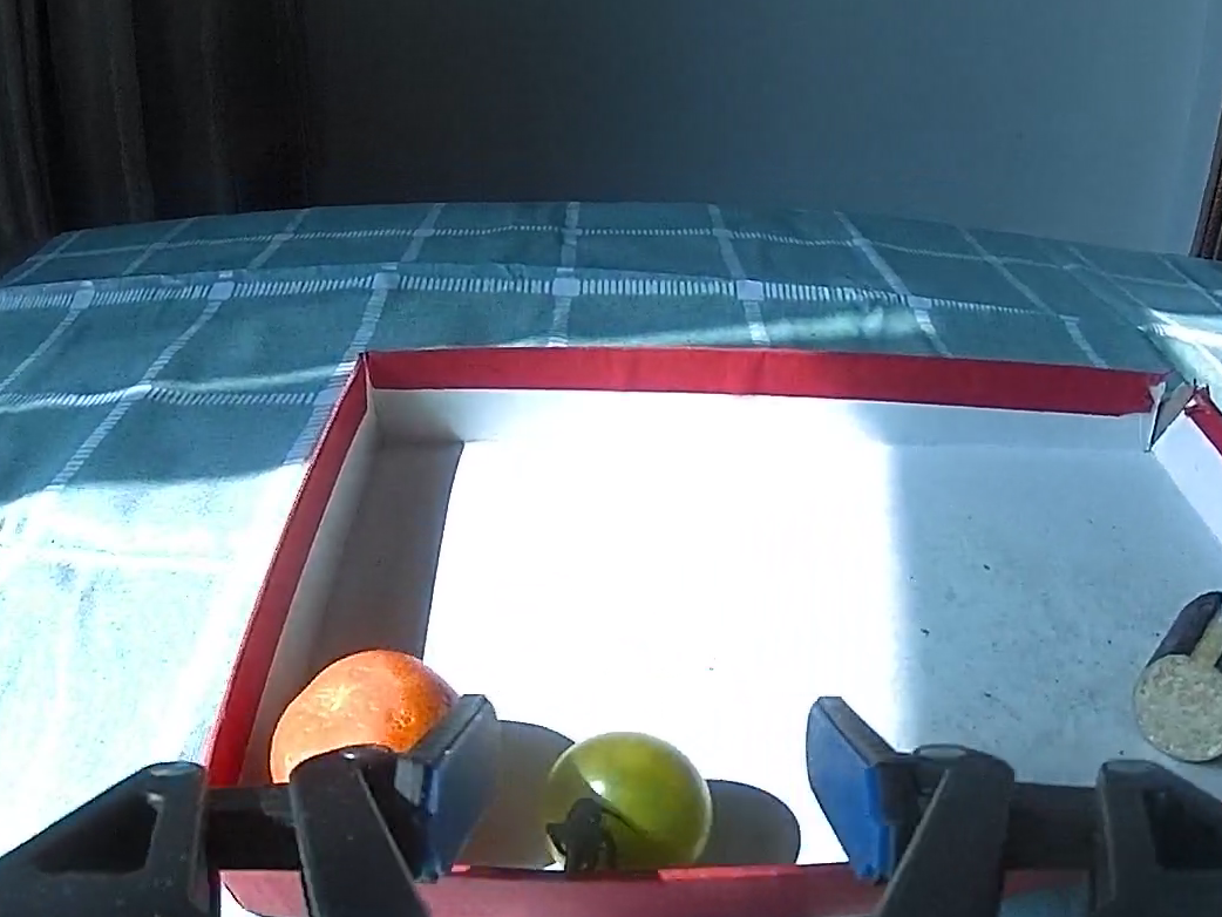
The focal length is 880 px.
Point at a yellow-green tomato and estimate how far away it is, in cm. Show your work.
Pixel: (628, 801)
Edge pixels: (544, 804), (709, 797)
Size in pixels = √((709 - 544)² + (804 - 797)²) = 165 px
True size ≈ 3.1 cm
Depth = focal length · true size / size in pixels = 880 · 3.1 / 165 = 16.5 cm
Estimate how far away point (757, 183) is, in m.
1.08
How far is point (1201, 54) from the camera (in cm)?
81.1
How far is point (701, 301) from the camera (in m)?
0.42
